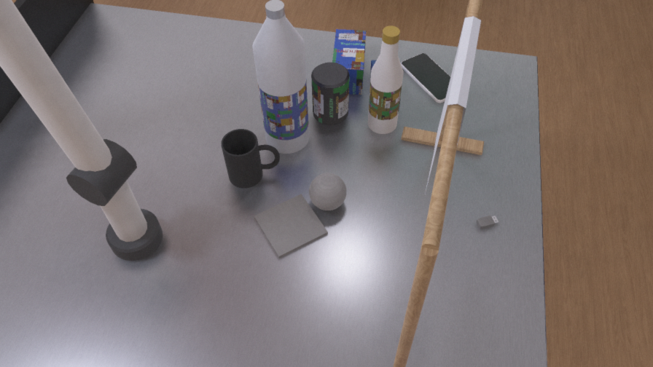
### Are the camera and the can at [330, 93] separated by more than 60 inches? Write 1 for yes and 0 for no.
0

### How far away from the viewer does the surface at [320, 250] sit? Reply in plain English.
The estimated depth of the surface at [320, 250] from the camera is 38.8 inches.

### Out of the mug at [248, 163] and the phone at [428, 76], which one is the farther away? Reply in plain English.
When the mug at [248, 163] and the phone at [428, 76] are compared by camera distance, the farther is the phone.

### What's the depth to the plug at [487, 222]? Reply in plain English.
In this image, the depth of the plug at [487, 222] is roughly 39.6 inches.

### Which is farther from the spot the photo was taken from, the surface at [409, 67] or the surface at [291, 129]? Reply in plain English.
In terms of distance to the camera, between the surface at [409, 67] and the surface at [291, 129] the larger belongs to the surface at [409, 67].

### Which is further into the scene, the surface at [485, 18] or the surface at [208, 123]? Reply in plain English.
In this photo, of the surface at [485, 18] and the surface at [208, 123], the more distant one is the surface at [485, 18].

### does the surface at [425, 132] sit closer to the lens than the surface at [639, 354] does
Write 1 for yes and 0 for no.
1

